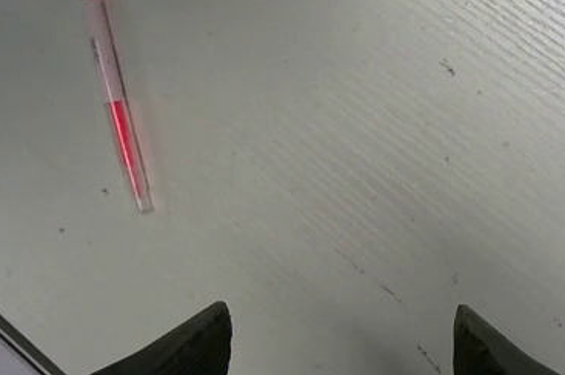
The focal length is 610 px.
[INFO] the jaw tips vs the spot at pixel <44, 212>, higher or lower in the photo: lower
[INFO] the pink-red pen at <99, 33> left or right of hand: left
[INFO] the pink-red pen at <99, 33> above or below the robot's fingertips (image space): above
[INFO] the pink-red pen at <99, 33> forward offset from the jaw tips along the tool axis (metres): 0.172
